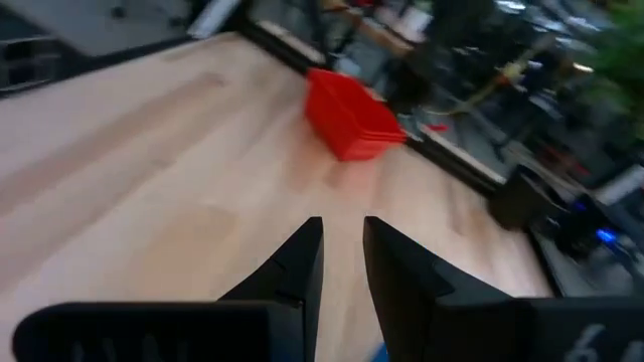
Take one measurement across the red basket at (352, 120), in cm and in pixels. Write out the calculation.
Actual size ≈ 17.4 cm
Edge pixels: (310, 70), (379, 153)
Size in pixels = √((379 − 310)² + (153 − 70)²) = 108 px
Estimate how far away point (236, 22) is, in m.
0.639
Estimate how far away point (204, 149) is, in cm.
37.0
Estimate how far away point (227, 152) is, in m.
0.386
